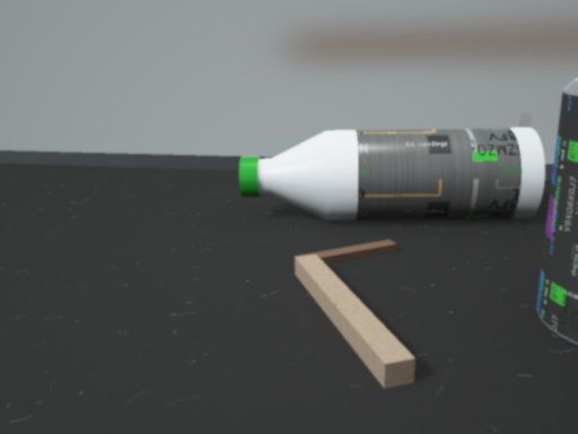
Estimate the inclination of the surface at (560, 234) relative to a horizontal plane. 90°
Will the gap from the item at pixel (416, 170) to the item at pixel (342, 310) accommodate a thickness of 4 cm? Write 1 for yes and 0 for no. 1
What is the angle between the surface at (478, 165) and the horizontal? 67°
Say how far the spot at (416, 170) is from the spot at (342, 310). 16 cm
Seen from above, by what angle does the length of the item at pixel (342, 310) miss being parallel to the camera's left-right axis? 74°
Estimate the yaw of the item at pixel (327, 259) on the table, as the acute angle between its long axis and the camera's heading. 68°
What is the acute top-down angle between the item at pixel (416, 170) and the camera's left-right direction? 3°
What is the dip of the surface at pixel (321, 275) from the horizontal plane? 0°
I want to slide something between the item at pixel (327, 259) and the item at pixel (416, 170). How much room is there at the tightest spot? 4 cm
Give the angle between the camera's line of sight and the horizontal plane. 17°
